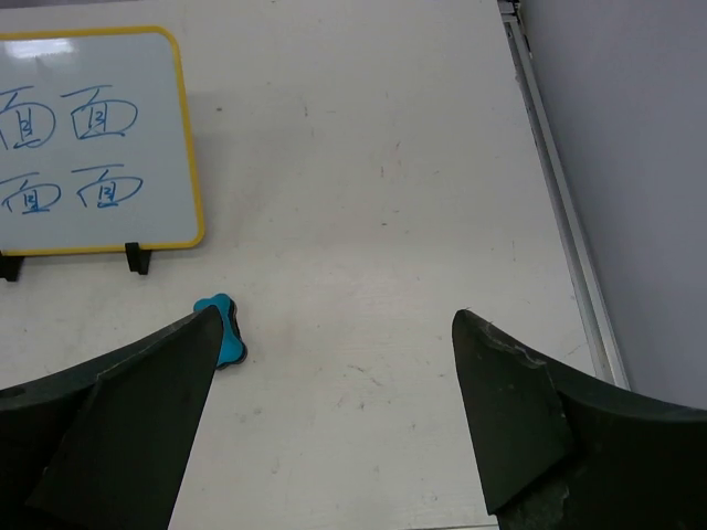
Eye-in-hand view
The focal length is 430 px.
Would a gripper entering from the left border of the photo reach the whiteboard at (88, 145) sooner than one entering from the right border?
Answer:
yes
The eraser at (231, 350) should sit in the middle of the final image. Adding canvas is not allowed, only trimming: which side, left or right?
Answer:
right
